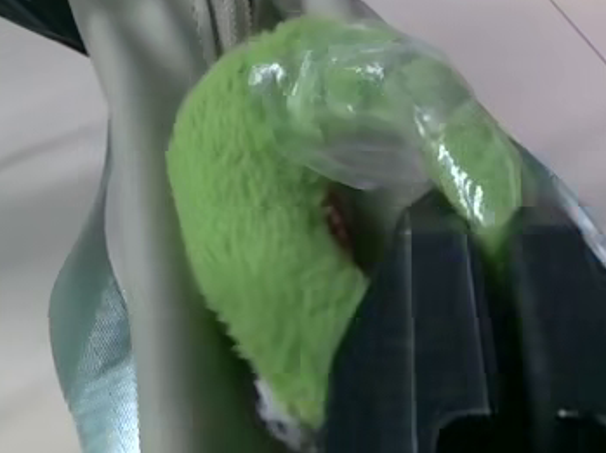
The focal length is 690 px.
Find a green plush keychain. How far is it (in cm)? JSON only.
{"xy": [316, 87], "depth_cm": 9.8}
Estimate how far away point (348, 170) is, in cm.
9.9
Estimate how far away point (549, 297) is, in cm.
6.6
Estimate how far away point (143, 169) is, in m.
0.108
